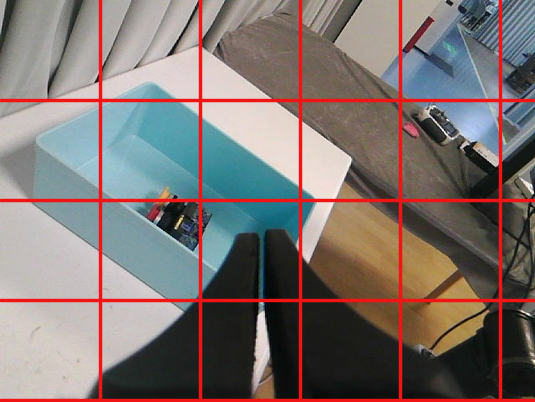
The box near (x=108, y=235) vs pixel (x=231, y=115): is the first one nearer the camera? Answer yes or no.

Yes.

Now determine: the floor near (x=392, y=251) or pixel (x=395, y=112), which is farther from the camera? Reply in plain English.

In terms of distance to the camera, between the floor near (x=392, y=251) and pixel (x=395, y=112) the larger belongs to the floor near (x=392, y=251).

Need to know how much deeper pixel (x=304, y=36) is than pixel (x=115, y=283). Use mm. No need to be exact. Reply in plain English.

The camera's distance to pixel (x=304, y=36) is greater than its distance to pixel (x=115, y=283) by 1092 millimeters.

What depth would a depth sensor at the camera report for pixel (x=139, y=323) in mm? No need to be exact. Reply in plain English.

From where the picture was taken, pixel (x=139, y=323) is about 474 millimeters away.

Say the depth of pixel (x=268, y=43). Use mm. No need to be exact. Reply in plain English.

By my estimate, pixel (x=268, y=43) is 1344 millimeters from the camera.

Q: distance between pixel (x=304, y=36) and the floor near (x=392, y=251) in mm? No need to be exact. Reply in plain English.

Measured point to point, pixel (x=304, y=36) and the floor near (x=392, y=251) are 1322 millimeters apart.

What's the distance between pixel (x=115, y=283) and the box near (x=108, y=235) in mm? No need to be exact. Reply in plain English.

Straight-line distance, pixel (x=115, y=283) to the box near (x=108, y=235): 60 millimeters.

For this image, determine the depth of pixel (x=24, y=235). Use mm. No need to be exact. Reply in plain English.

The z-distance from the camera to pixel (x=24, y=235) is 479 millimeters.

